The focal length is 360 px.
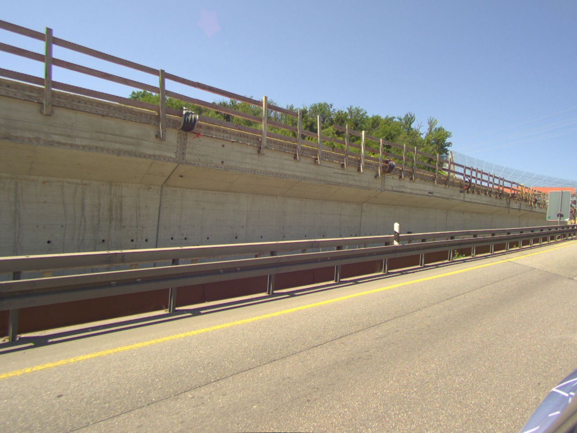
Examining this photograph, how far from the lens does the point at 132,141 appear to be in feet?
28.1

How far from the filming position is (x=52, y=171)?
8130 millimetres

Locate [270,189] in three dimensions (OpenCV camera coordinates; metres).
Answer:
(-0.64, -0.91, 12.71)

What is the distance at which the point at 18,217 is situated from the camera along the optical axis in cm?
789

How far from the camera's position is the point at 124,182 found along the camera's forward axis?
31.1 ft

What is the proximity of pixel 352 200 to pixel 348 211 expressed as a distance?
54 centimetres

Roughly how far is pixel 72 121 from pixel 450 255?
462 inches

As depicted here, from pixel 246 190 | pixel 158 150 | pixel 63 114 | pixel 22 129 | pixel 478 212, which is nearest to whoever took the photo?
pixel 22 129

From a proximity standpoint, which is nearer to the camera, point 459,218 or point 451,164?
point 451,164

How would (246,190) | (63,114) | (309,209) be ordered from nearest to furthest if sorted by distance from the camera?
(63,114), (246,190), (309,209)

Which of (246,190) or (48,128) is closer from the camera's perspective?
(48,128)

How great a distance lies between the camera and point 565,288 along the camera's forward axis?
7527mm

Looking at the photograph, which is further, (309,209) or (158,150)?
(309,209)

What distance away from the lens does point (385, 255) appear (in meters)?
8.90

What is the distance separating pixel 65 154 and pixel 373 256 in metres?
7.34

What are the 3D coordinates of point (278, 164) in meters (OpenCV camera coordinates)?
(-0.32, -1.67, 11.89)

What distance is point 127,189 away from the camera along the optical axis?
9522mm

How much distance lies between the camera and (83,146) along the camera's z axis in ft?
25.7

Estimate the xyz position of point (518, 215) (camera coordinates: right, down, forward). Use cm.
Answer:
(2329, -7, 3713)

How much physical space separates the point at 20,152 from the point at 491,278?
35.3 ft

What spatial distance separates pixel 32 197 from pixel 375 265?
28.8ft

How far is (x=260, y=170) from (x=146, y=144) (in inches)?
147

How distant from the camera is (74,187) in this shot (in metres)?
8.64
